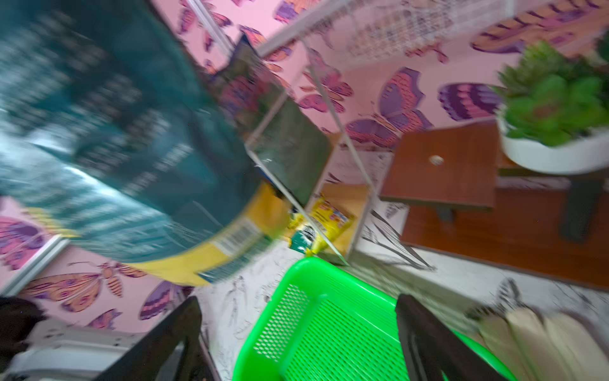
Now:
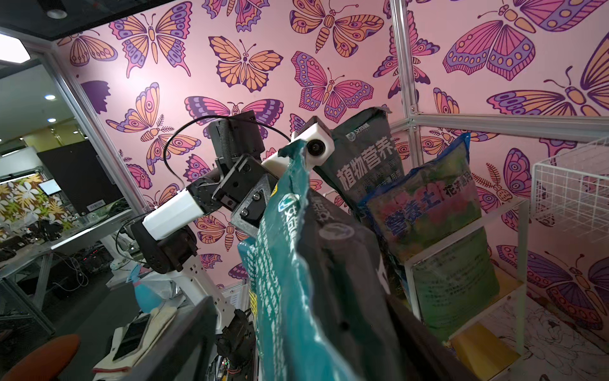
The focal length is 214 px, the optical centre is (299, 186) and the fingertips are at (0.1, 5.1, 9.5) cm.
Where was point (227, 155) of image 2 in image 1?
out of view
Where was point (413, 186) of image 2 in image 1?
[217, 87]
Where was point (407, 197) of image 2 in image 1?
[220, 99]
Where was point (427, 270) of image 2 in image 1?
[265, 147]
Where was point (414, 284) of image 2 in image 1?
[263, 163]
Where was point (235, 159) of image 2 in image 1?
out of view
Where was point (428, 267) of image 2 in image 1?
[264, 144]
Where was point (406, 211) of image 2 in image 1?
[227, 111]
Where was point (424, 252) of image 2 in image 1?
[253, 133]
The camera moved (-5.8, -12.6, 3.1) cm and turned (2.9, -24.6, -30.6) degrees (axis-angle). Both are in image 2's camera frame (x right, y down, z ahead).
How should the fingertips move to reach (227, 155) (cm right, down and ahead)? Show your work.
In image 1: out of view, so can't triangulate
Depth by eye ≈ 29.2 cm
Right of the camera ≈ -9.8 cm
Down from the camera ≈ -3.9 cm
From the fingertips = (right, down, depth) - fingertips = (-9.8, -3.9, 29.2) - (0.1, 5.1, 9.5) = (-9.9, -9.0, 19.7) cm
If I closed now, would that point be between the fingertips? no
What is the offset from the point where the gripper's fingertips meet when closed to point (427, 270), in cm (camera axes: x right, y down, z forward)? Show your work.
In image 1: (265, 147)
Lens distortion: small, but non-square pixels can throw off triangulation
Depth by eye ≈ 28.2 cm
Right of the camera ≈ 17.0 cm
Down from the camera ≈ 10.3 cm
From the fingertips = (right, down, depth) - fingertips = (17.0, 10.3, 28.2) - (0.1, 5.1, 9.5) = (16.9, 5.2, 18.7) cm
If I closed now, would that point be between the fingertips? no
